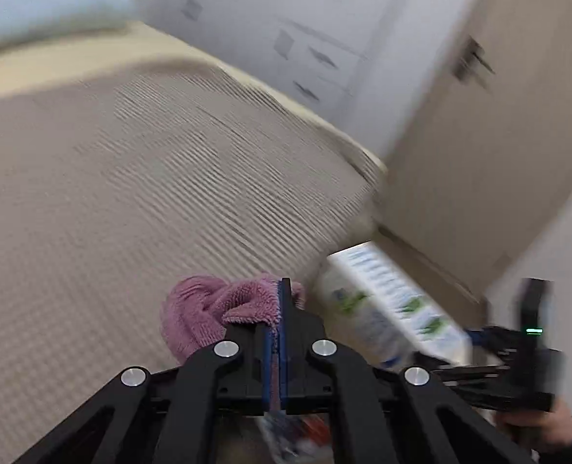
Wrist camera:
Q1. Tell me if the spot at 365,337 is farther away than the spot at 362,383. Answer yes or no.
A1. yes

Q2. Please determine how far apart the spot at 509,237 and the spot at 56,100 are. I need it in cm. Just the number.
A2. 189.8

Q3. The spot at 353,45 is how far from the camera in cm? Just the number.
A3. 123.8

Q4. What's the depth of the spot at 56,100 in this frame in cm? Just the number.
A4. 50.6

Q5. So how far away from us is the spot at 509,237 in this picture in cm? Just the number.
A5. 125.5

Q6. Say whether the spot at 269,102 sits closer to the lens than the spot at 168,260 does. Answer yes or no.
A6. no

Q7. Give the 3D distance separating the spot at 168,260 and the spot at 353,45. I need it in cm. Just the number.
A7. 137.3

